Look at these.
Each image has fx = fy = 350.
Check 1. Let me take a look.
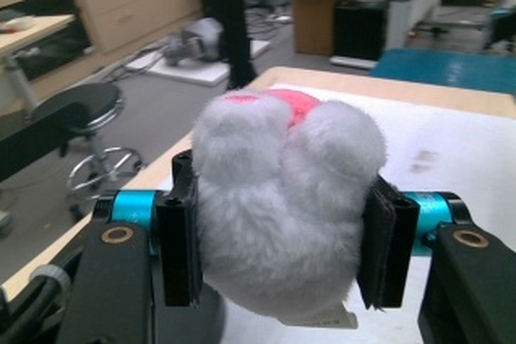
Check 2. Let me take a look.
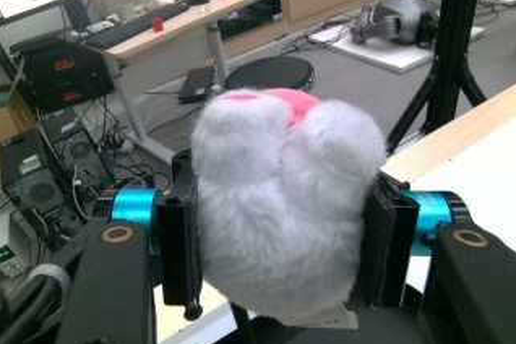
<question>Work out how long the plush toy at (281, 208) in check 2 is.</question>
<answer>58 millimetres, roughly.</answer>
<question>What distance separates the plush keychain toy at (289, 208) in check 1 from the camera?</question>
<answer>That's 79 millimetres.</answer>
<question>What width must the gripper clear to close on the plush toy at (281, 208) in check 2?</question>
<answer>I'd put it at 39 millimetres.</answer>
